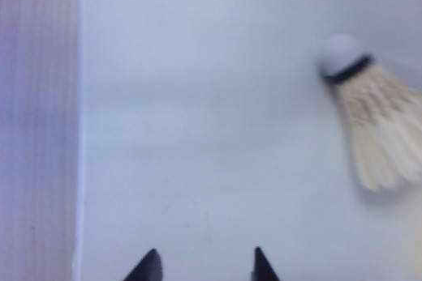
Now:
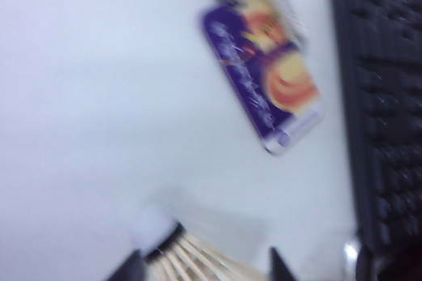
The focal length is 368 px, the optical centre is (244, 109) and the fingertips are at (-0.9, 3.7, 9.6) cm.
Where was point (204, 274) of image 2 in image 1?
[389, 103]
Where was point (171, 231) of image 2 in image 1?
[361, 59]
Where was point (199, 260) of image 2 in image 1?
[385, 89]
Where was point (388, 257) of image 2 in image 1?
out of view
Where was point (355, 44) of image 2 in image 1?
out of view
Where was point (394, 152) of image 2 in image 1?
out of view
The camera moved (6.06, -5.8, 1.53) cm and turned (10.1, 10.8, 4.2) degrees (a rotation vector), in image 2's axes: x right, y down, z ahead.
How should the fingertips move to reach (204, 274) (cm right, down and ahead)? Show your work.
Same point in image 1: (389, 103)
Lens distortion: small
With the camera's turn undone = (389, 103) rotated by (-10.1, -10.8, -4.2) degrees = (316, 159)
Parallax in y = 159 - 274 = -115 px
Pixels from centre = 159 - 109 = 50 px
Depth = (focal length · move down - pixels from centre · move ahead) / parallax = (368 · (-5.8) - 50 · 1.53) / (-115) = (-2134.4 - 76.5) / (-115) = -2210.9 / (-115) = 19.2 cm
Right of the camera = (x - centre x) · depth / focal length = (204 - 244) · 19.2 / 368 = -2.1 cm
Down from the camera = (y - centre y) · depth / focal length = (274 - 109) · 19.2 / 368 = 8.6 cm
From the fingertips = (right, down, depth) - fingertips = (-2.1, 8.6, 19.2) - (-0.9, 3.7, 9.6) = (-1.2, 4.9, 9.6) cm
Would closing now pinch that exact spot? no
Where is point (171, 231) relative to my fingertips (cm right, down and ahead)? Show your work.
Same point in image 1: (361, 59)
Lens distortion: small
With the camera's turn undone = (361, 59) rotated by (-10.1, -10.8, -4.2) degrees = (286, 119)
Parallax in x = 286 - 171 = 115 px
Pixels from centre = 286 - 244 = 42 px
Depth = (focal length · move right - pixels from centre · move ahead) / parallax = (368 · 6.06 - 42 · 1.53) / 115 = (2230.08 - 64.26) / 115 = 2165.82 / 115 = 18.8 cm
Right of the camera = (x - centre x) · depth / focal length = (171 - 244) · 18.8 / 368 = -3.7 cm
Down from the camera = (y - centre y) · depth / focal length = (231 - 109) · 18.8 / 368 = 6.2 cm
From the fingertips = (right, down, depth) - fingertips = (-3.7, 6.2, 18.8) - (-0.9, 3.7, 9.6) = (-2.8, 2.5, 9.2) cm
Would closing now pinch that exact spot? no
